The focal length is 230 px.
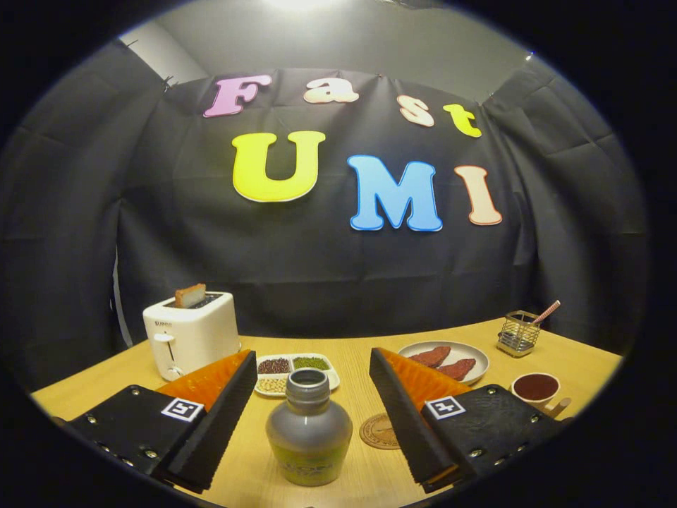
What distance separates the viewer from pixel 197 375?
89 millimetres

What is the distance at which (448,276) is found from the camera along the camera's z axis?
710mm

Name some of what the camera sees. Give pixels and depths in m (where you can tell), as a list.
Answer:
- round brown coaster (379,430): 0.182 m
- small uncapped bottle (309,430)
- wooden table (350,480)
- white toaster (191,335): 0.274 m
- straw (549,311)
- white cup (535,386)

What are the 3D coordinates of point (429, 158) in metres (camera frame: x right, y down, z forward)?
(0.356, -0.415, 0.763)

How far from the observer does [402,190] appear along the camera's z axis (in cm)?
71.7

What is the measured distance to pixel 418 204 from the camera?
721 mm

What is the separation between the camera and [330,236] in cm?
66.1

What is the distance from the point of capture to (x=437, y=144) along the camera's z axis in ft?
2.576

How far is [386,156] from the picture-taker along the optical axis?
0.728 meters

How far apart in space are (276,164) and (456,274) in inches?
28.17

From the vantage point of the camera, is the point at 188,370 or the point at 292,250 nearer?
the point at 188,370

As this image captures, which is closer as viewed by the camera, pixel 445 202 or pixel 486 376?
pixel 486 376

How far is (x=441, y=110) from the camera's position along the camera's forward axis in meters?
0.845

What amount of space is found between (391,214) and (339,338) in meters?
0.458

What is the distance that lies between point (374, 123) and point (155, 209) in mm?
860

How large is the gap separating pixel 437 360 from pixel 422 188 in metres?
0.612

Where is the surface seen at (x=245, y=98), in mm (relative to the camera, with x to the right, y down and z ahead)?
(-353, -742, 678)

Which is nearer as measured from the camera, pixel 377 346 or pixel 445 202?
pixel 377 346
